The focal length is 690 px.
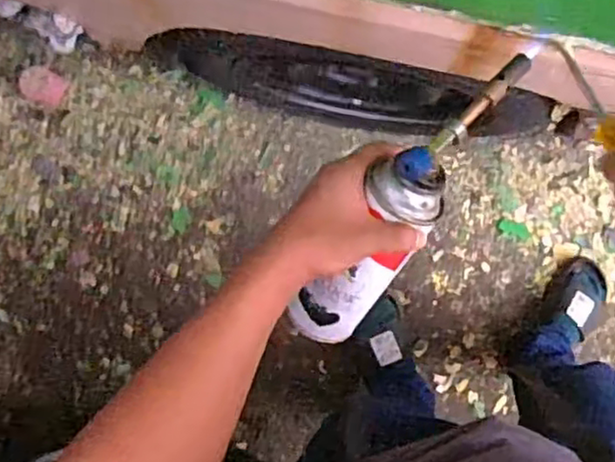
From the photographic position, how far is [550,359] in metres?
1.126

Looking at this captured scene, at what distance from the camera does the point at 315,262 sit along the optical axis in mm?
483

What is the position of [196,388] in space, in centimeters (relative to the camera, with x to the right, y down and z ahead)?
(-6.6, 9.6, 44.5)

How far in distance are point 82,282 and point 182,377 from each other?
3.020 feet

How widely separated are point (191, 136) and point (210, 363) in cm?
90.2

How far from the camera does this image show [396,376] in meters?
1.226

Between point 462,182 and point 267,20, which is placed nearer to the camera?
point 267,20

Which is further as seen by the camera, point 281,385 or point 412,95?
point 281,385

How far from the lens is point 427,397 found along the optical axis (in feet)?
4.048

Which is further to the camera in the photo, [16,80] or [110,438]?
[16,80]

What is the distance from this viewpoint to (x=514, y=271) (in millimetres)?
1272

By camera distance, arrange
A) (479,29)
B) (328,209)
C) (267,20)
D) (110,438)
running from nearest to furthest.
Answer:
(110,438) < (328,209) < (479,29) < (267,20)

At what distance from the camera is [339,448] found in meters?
1.209

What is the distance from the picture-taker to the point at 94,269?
130.7 cm

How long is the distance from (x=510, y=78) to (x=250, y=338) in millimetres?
270

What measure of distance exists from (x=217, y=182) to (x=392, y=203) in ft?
2.752

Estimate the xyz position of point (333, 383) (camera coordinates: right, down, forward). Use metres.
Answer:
(0.049, 0.266, 1.226)

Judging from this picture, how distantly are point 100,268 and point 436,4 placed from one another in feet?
3.060

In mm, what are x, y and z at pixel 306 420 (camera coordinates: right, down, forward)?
(3, 328, 1223)

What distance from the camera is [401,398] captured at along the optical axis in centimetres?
122.3

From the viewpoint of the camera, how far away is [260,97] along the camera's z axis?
4.214ft

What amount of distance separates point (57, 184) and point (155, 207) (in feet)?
0.577

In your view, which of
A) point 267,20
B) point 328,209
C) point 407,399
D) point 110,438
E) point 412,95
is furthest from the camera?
point 407,399
